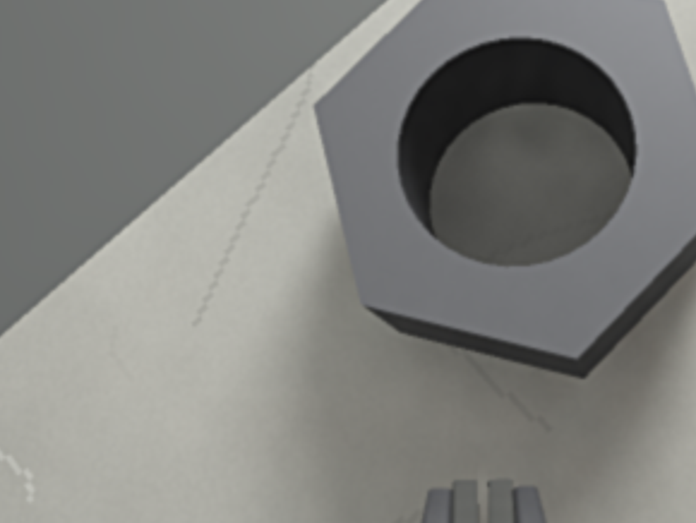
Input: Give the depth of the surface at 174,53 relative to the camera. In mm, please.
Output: ~147 mm.
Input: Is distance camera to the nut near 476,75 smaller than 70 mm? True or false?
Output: False.
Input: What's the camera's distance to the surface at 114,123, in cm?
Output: ~14.7 cm.
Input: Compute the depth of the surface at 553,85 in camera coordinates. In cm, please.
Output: ~12.4 cm.
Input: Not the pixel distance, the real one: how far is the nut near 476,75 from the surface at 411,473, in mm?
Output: ~46 mm.
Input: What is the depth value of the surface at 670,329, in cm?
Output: ~12.2 cm.
